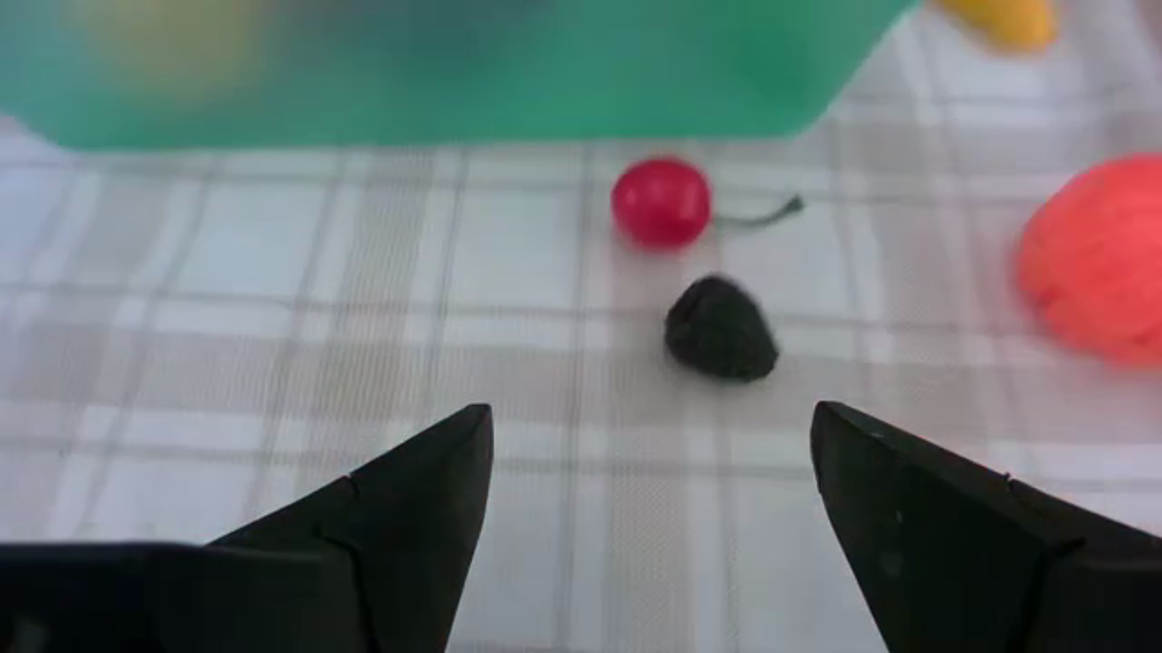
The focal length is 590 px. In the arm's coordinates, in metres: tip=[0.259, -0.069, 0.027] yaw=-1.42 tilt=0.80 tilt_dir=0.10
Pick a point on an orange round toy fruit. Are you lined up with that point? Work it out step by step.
Orange round toy fruit: at (1092, 242)
Where the gripper would land if lowered straight down: (623, 471)
Offset right in the image ≈ 0.105 m
Offset up in the image ≈ 0.047 m
Image right, in the arm's axes = (cos(yaw), sin(yaw)) = (cos(-1.42), sin(-1.42)) = (0.150, -0.989)
Image up, in the arm's axes = (-sin(yaw), cos(yaw)) = (0.989, 0.150)
Move = offset right × image right + offset up × image up = 0.105 × (0.150, -0.989) + 0.047 × (0.989, 0.150) = (0.062, -0.097) m
Goal = tip + move = (0.259, -0.069) + (0.062, -0.097) = (0.321, -0.166) m
Distance to move = √(0.062² + (-0.097)²) = 0.115 m
Lined up (within 0.02 m)? 0.115 ≥ 0.02, so no
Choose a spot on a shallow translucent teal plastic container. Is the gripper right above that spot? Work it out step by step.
Shallow translucent teal plastic container: at (131, 73)
Where the gripper would land if lowered straight down: (623, 471)
Offset right in the image ≈ -0.124 m
Offset up in the image ≈ 0.091 m
Image right, in the arm's axes = (cos(yaw), sin(yaw)) = (cos(-1.42), sin(-1.42)) = (0.150, -0.989)
Image up, in the arm's axes = (-sin(yaw), cos(yaw)) = (0.989, 0.150)
Move = offset right × image right + offset up × image up = -0.124 × (0.150, -0.989) + 0.091 × (0.989, 0.150) = (0.071, 0.136) m
Goal = tip + move = (0.259, -0.069) + (0.071, 0.136) = (0.330, 0.067) m
Distance to move = √(0.071² + 0.136²) = 0.153 m
Lined up (within 0.02 m)? 0.153 ≥ 0.02, so no
